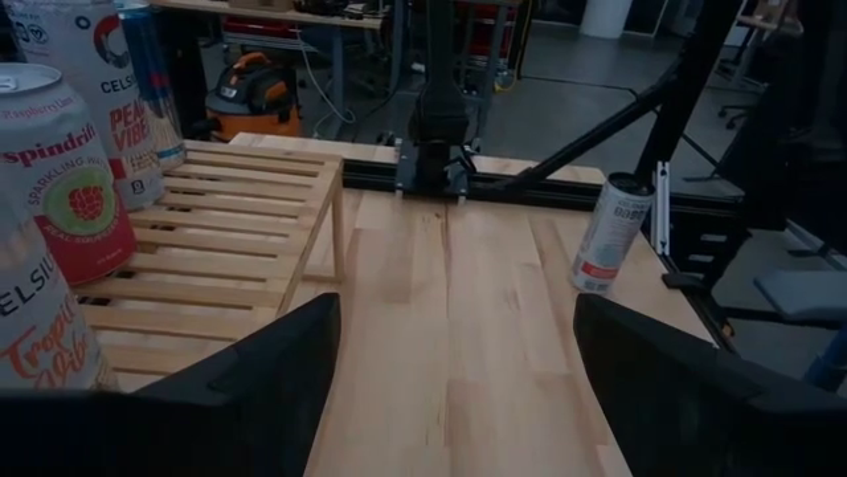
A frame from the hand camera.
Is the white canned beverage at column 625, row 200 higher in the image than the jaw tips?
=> yes
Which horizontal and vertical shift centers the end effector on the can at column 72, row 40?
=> 23.2 centimeters to the left, then 8.3 centimeters up
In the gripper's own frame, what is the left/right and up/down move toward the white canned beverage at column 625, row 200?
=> 21.5 centimeters to the right, then 6.6 centimeters down
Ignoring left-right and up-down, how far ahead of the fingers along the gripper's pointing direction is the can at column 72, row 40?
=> 19.4 centimeters
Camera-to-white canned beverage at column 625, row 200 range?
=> 48.7 centimeters
